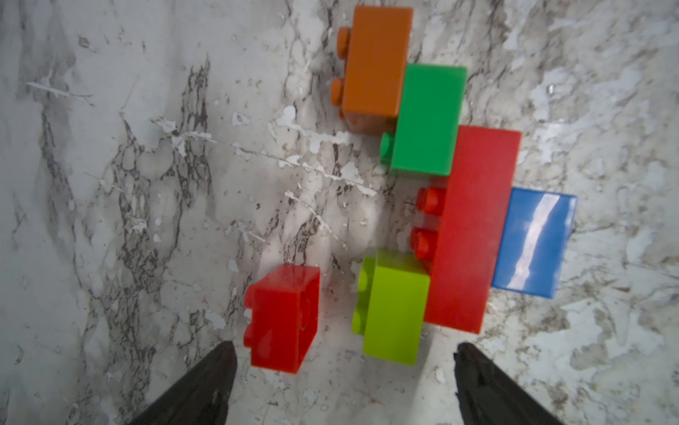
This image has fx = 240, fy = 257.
Prompt: what depth is the spot at pixel (117,227) at
Give it in centimeters. Answer in JSON.
Response: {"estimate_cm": 13.6}

Prompt: What's the length of the vector from the spot at pixel (210,225) to the spot at pixel (117,227)? Give it in centimeters. Answer in JSON.
Response: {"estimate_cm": 5.9}

Prompt: Which one's nearer, the spot at pixel (533,271) or the spot at pixel (212,210)? Answer in JSON.
Response: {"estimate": "spot at pixel (533,271)"}

Prompt: Does the spot at pixel (231,360) lie farther from the camera than the spot at pixel (299,229)? Answer in JSON.
Response: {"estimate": false}

Prompt: What's the length of the vector from the spot at pixel (533,271) to the spot at pixel (299,229)? Give it in centimeters. Answer in JSON.
Response: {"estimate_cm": 9.4}

Prompt: the depth at the spot at pixel (210,225)? Give it in centimeters. Answer in JSON.
Response: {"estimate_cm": 12.7}

Prompt: What distance separates the spot at pixel (324,241) from the camera? Give it in centimeters. Answer in JSON.
Response: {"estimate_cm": 11.8}

Prompt: Based on this photo, what's the distance between the spot at pixel (231,360) and the spot at pixel (324,241)? Give it in centimeters. Answer in JSON.
Response: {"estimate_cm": 5.9}

